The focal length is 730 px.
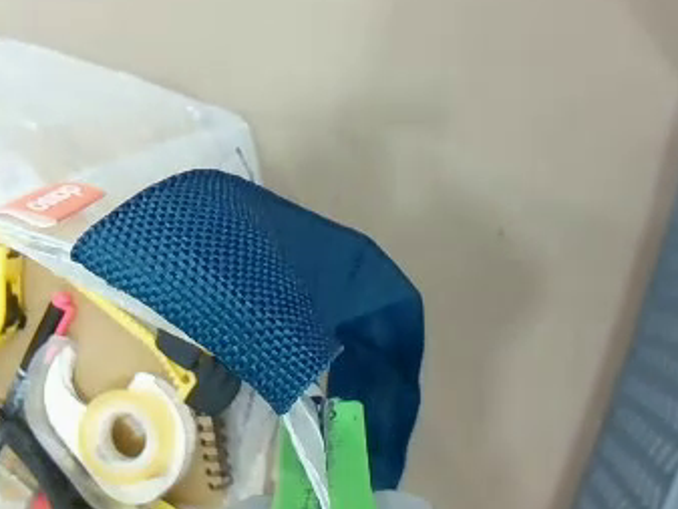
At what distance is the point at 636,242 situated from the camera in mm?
360

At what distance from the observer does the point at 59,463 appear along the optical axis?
1.127 feet

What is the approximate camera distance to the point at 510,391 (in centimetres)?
36.2

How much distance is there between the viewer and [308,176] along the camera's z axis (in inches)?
14.45

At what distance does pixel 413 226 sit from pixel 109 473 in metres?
0.196

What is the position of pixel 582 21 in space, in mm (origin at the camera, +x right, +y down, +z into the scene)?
(130, -122, 358)

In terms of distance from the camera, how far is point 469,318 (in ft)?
1.193

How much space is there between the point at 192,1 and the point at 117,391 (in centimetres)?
20.5

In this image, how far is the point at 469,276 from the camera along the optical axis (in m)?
0.364

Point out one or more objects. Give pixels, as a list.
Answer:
- navy handle (236, 278)

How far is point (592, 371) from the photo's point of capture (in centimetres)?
36.1

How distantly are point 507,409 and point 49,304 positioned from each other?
0.783ft

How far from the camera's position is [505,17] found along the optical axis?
0.360 m

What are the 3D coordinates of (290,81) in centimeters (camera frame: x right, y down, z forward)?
(-2.4, -8.8, 36.5)

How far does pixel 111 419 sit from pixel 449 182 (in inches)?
8.11
